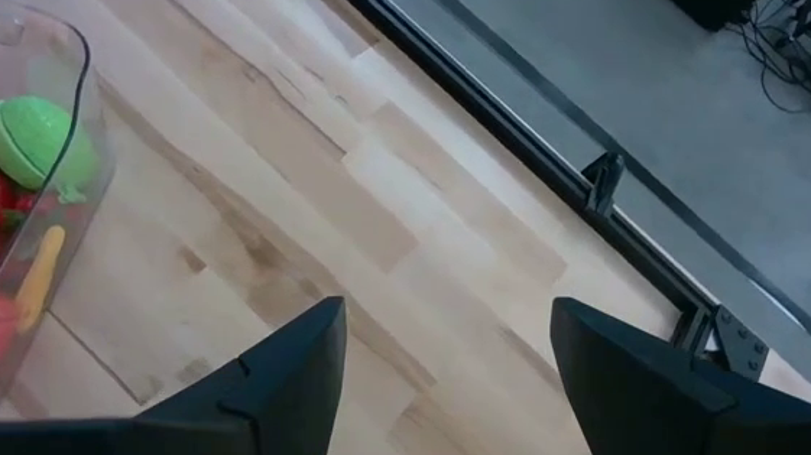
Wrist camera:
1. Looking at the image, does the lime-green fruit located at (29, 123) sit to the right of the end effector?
No.
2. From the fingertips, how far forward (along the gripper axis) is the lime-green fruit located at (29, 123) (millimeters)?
Close to 198 millimeters.
